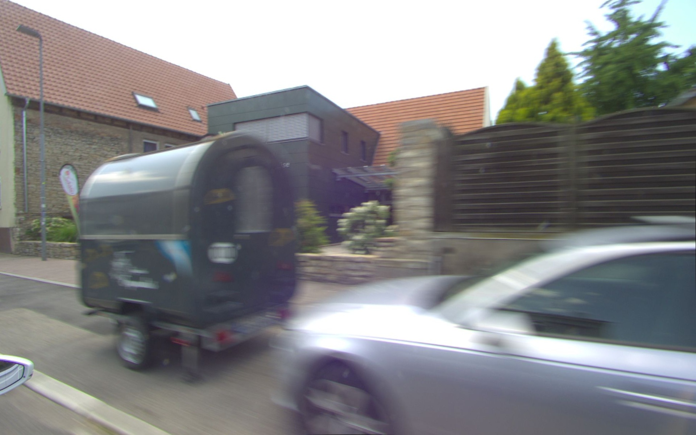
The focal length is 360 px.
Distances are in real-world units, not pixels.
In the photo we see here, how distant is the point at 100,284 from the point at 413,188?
197 inches

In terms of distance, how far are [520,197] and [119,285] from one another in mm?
5856

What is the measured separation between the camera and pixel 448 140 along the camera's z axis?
24.3 feet

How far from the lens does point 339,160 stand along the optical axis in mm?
19589

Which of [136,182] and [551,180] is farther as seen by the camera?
[551,180]

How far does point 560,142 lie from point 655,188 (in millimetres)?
1422

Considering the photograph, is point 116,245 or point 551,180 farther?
point 551,180

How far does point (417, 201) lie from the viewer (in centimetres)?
666

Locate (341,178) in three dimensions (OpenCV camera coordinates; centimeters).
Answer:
(-39, -242, 1982)

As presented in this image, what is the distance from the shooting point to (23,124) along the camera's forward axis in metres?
16.6

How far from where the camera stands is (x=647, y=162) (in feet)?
17.1

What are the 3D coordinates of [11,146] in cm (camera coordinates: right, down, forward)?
(-1544, -341, 1628)

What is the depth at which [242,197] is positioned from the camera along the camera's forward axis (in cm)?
371

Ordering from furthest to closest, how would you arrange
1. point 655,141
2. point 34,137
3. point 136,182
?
point 34,137 → point 655,141 → point 136,182

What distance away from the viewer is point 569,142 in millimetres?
5641

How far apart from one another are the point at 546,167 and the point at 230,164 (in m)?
4.93

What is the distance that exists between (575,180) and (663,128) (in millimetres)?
1290

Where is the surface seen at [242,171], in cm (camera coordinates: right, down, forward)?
(-110, -53, 369)

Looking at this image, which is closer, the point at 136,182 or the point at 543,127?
the point at 136,182

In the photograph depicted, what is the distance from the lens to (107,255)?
3897 millimetres

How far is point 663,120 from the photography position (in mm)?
5148

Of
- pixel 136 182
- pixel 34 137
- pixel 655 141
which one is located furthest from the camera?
pixel 34 137

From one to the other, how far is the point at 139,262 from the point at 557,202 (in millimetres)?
5891
